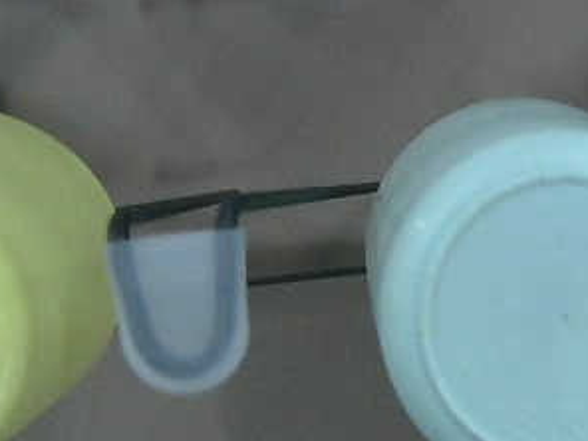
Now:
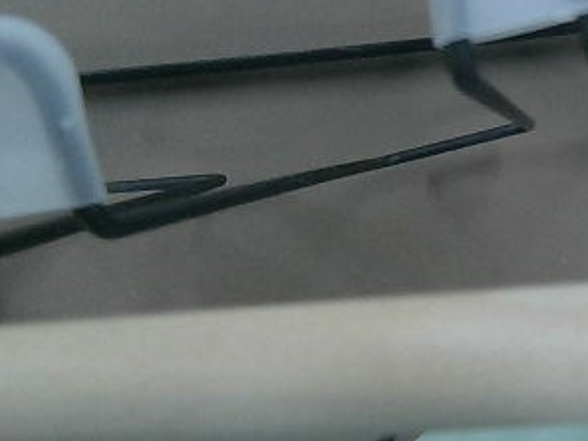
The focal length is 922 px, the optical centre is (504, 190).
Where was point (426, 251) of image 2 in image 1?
[403, 35]
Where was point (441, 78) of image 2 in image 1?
out of view
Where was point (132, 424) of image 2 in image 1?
out of view
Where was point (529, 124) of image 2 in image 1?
out of view
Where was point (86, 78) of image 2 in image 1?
out of view
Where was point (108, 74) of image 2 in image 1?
out of view
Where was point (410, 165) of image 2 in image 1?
out of view
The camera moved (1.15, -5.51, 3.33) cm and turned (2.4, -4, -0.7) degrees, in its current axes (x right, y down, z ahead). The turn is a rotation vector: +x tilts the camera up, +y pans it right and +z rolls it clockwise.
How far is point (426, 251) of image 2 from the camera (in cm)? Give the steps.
Match in image 1: (403, 35)
Lens distortion: small
Corrected for the turn = (403, 35) rotated by (-2.4, 4, 0.7) degrees = (470, 74)
Disparity in y = 74 - 251 = -177 px
Pixels from centre = 74 - 190 = -116 px
Depth = (focal length · move down - pixels from centre · move ahead) / disparity = (922 · (-5.51) - (-116) · 3.33) / (-177) = (-5080.22 - (-386.28)) / (-177) = -4693.94 / (-177) = 26.5 cm
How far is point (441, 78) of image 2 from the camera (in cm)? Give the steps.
Match in image 1: out of view, so can't triangulate
Estimated depth ≈ 26.8 cm
